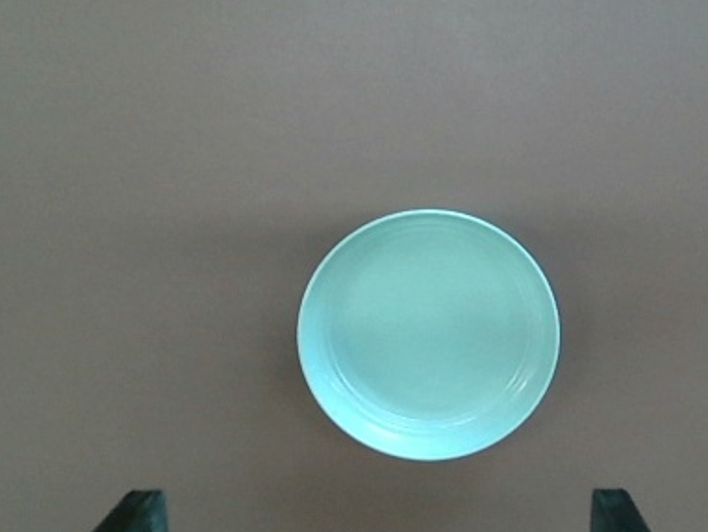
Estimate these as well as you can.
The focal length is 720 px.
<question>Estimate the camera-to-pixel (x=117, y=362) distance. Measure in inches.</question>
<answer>23.5</answer>
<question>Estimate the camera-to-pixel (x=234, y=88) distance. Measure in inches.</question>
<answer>21.3</answer>
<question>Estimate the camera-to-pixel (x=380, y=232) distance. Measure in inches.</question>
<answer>21.3</answer>
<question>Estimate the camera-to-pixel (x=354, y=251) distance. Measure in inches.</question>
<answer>21.4</answer>
